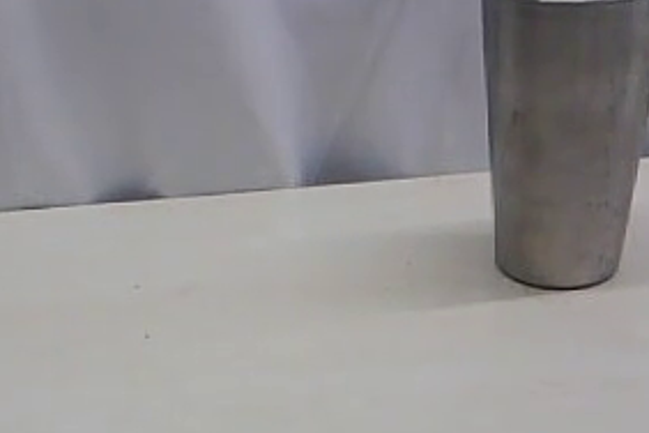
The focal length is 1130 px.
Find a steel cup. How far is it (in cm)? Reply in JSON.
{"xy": [569, 116], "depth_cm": 50.0}
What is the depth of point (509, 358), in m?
0.50
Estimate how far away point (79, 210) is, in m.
0.67
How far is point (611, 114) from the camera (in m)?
0.50
